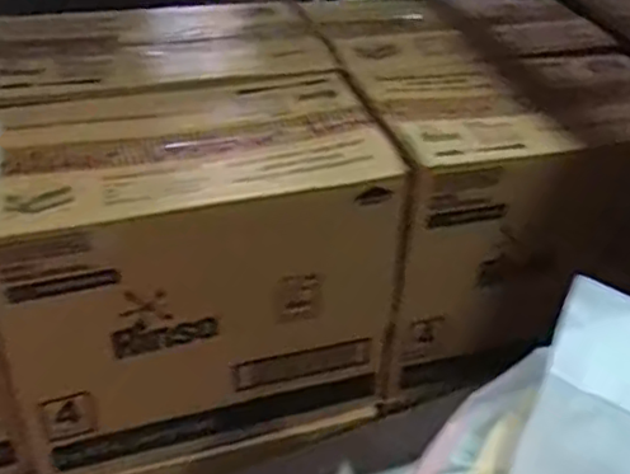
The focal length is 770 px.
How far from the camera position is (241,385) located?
868mm

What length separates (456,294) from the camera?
2.857 ft

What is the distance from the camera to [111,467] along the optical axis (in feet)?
2.843

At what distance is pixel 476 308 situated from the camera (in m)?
0.893

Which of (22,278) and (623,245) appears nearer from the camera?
(22,278)

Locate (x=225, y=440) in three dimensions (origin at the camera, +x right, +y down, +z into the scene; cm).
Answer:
(-10.2, 23.3, 90.4)

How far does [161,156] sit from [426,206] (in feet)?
0.877

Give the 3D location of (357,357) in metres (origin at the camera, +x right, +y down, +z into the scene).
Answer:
(0.049, 0.138, 0.888)

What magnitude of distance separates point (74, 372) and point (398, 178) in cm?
36.9

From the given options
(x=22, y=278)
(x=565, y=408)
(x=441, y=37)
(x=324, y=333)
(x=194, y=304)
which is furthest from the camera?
(x=441, y=37)

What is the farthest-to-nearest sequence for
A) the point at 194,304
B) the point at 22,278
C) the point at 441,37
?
the point at 441,37, the point at 194,304, the point at 22,278

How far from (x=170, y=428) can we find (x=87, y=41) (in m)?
0.464

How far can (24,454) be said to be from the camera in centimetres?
83.0

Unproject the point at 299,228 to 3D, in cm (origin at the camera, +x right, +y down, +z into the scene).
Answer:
(-1.5, -0.9, 74.9)

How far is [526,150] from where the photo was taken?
785mm

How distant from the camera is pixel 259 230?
2.408 feet

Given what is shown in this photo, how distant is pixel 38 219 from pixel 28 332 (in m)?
0.124

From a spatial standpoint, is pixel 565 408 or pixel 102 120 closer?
pixel 565 408

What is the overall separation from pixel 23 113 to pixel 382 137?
0.363m

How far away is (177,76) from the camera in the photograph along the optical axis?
0.894 m

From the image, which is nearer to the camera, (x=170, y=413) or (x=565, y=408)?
(x=565, y=408)

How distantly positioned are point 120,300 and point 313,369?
25.1cm

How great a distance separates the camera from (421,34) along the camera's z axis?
100.5 cm
